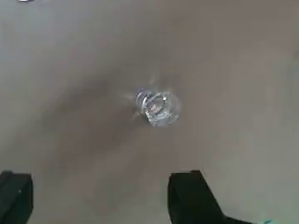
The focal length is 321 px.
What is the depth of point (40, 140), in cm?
45.9
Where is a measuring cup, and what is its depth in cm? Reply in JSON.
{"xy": [155, 107], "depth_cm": 50.4}
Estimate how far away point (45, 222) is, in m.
0.48
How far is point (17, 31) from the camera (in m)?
0.43
